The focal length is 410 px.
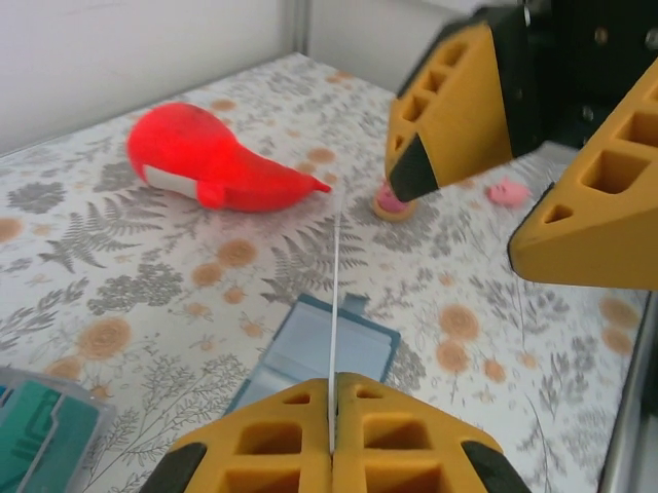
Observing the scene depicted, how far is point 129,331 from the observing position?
0.357 metres

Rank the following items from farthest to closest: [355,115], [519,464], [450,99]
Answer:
[355,115], [519,464], [450,99]

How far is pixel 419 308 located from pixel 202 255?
9.11 inches

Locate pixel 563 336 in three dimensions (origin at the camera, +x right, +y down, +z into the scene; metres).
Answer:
(0.236, 0.088, 0.395)

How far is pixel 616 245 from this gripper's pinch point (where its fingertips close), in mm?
75

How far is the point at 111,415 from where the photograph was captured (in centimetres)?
30.6

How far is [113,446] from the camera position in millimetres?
292

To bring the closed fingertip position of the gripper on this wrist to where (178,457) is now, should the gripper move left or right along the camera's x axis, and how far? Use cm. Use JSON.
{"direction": "left", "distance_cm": 2.3}

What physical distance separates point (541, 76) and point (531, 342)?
0.982 feet

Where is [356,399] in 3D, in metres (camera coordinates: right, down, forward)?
(0.006, 0.029, 0.078)

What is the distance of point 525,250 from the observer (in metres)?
0.102

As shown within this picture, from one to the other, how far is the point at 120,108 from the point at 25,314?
430mm

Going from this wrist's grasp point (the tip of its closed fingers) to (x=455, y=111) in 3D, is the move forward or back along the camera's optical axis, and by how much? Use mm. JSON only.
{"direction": "forward", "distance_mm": 52}

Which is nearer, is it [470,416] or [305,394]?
[305,394]

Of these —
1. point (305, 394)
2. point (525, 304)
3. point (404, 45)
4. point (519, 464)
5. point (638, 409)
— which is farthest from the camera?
point (404, 45)

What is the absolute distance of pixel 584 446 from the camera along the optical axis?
0.322 metres

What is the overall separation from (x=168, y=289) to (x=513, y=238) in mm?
353

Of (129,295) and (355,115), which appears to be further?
(355,115)

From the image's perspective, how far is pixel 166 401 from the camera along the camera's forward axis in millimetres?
317

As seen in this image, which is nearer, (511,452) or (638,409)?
(511,452)

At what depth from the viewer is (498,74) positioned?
14.8 centimetres

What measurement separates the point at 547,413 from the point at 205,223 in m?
0.385

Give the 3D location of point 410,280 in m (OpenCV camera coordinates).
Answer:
(0.091, 0.036, 0.428)

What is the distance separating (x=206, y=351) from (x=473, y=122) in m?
0.289

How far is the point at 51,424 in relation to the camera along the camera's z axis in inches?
10.54

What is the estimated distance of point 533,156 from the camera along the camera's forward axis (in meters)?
0.633

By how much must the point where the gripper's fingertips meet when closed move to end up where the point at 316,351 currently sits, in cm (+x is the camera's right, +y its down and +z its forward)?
(-0.9, 5.5, 25.4)
